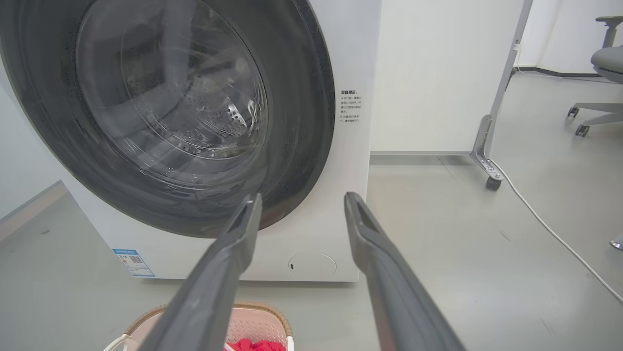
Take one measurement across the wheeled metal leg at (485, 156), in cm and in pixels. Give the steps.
Physical size ≈ 26.7 cm
Edge pixels: (479, 128), (492, 189)
Apparent size = sqrt((492 - 479)^2 + (189 - 128)^2) = 62 px
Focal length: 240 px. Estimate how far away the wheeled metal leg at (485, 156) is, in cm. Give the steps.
Distance from the camera = focal length * physical size / apparent size = 240 * 26.7 / 62 = 103.4 cm
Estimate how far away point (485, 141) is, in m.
1.018
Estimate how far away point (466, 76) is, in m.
0.871
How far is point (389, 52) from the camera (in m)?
0.846
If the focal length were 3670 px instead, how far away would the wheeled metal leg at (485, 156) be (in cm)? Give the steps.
Distance from the camera = focal length * physical size / apparent size = 3670 * 26.7 / 62 = 1580.5 cm
